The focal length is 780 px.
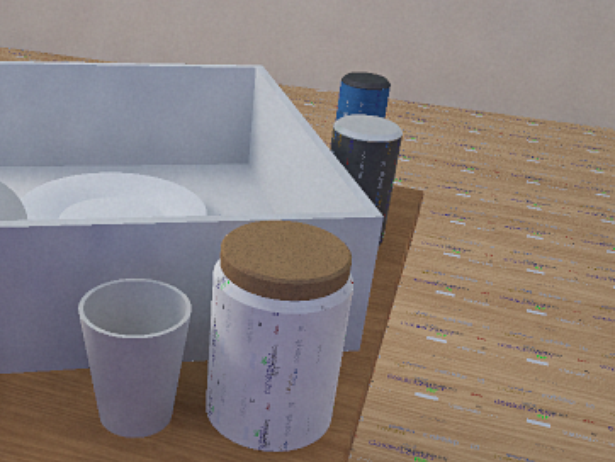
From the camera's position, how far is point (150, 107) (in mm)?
896

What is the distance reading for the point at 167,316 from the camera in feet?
1.719

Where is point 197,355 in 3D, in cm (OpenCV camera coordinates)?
(-8.5, 9.6, 59.2)

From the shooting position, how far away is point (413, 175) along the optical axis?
9.033ft

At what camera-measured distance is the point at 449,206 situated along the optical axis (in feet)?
8.359

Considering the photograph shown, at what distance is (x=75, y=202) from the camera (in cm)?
80.3

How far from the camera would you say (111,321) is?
52.1 cm

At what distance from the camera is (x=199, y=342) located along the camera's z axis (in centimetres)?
58.7

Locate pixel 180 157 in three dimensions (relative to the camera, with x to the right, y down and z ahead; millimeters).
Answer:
(-152, -87, 933)

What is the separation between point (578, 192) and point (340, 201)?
2.309 metres

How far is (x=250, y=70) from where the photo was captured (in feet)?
2.984
